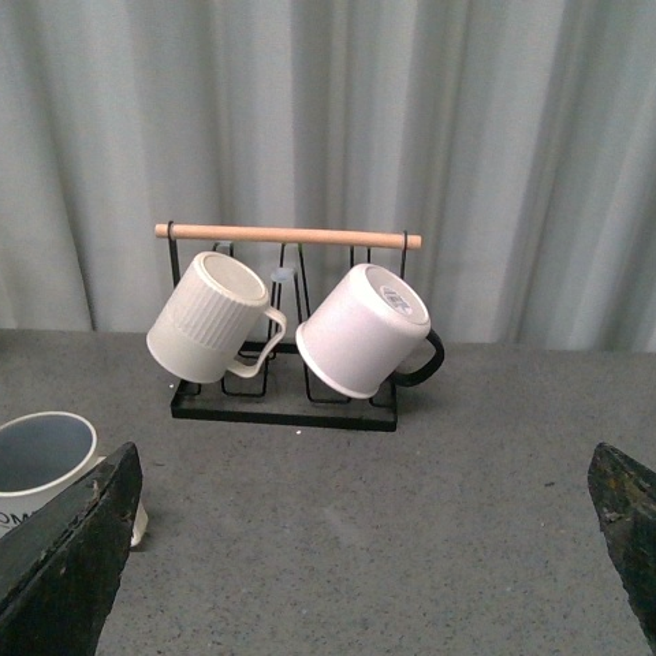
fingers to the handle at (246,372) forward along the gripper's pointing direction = 14.2 inches
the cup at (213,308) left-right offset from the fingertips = Left 3.6 inches
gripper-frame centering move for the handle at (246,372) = Left 2.8 inches, down 8.8 inches
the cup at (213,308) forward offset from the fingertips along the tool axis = 13.1 inches
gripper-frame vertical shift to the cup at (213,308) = Down 5.6 inches
